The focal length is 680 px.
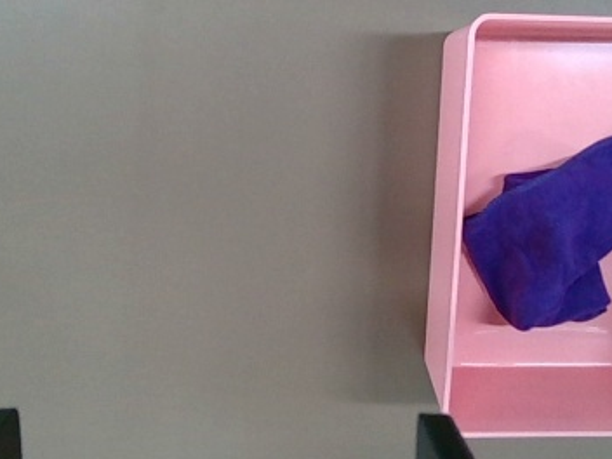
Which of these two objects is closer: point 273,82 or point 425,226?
point 273,82

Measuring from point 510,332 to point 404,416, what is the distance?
126 mm

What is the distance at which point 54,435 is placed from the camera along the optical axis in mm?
631

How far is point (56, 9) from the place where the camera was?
1.738 ft

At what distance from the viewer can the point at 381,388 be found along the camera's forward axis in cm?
64.1

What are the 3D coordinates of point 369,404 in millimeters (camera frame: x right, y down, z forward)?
(58, 162, 644)

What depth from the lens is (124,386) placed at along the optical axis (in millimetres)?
622

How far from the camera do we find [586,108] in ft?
1.918

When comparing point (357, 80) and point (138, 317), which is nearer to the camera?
point (357, 80)

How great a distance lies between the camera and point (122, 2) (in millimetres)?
532

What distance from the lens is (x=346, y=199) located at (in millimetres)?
590

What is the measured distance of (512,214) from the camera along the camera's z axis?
0.583 metres

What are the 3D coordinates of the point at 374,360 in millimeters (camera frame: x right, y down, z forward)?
(62, 120, 633)

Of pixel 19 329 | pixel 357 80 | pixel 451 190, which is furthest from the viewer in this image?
pixel 19 329

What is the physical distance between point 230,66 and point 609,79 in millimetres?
323

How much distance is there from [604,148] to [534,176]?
0.205ft

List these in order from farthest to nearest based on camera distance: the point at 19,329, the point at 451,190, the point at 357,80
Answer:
1. the point at 19,329
2. the point at 357,80
3. the point at 451,190

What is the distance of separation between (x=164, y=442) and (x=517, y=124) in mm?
433

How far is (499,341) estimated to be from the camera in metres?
0.636

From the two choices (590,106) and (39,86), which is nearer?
(39,86)

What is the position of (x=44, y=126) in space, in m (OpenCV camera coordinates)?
(-0.222, -0.087, 0.554)

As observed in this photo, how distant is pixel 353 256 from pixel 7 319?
0.316 m

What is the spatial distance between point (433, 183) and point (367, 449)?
0.860 feet
